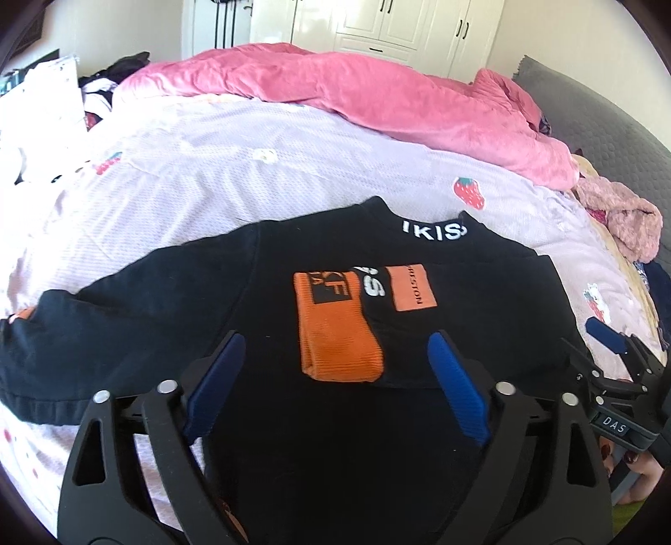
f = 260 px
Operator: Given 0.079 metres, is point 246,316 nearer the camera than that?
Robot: No.
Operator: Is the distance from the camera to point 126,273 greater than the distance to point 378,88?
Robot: No.
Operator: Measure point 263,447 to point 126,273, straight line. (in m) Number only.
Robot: 0.176
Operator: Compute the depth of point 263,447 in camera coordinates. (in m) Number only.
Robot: 0.116
